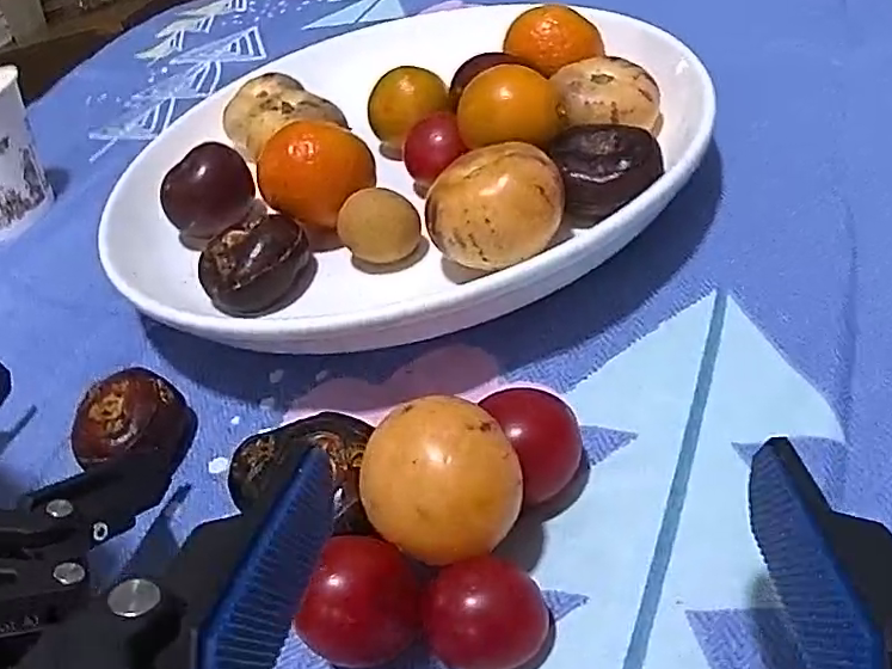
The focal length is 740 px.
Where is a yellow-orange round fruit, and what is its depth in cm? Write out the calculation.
Pixel: (436, 468)
Edge pixels: (419, 398), (459, 560)
Span in pixels = sqrt((459 - 419)**2 + (560 - 398)**2) = 167 px
Physical span ~ 3.6 cm
Depth = focal length * physical span / span in pixels = 740 * 3.6 / 167 = 16.0 cm
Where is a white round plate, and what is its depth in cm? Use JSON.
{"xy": [145, 241], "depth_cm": 27.0}
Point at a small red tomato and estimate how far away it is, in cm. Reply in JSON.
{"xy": [357, 619], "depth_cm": 13.8}
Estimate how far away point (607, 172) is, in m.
0.244
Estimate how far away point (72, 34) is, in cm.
101.0
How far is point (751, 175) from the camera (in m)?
0.286
